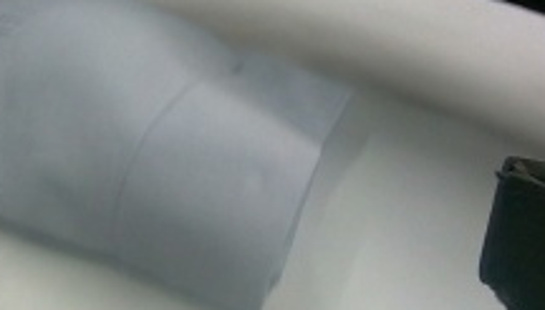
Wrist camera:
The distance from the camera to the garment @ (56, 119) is 19 cm.
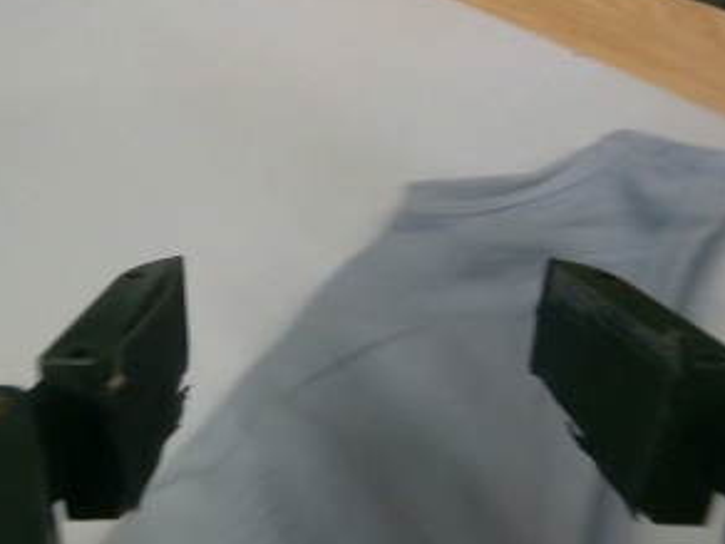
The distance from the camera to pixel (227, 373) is 21 cm.
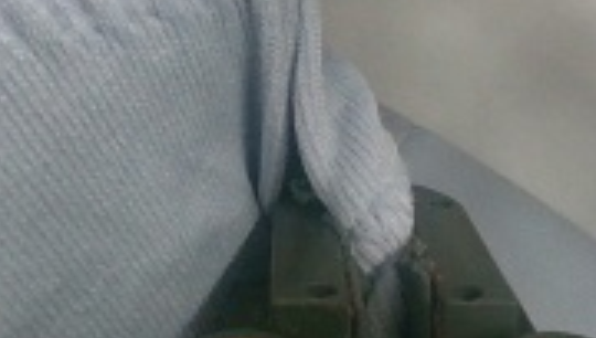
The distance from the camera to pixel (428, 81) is 18 cm.
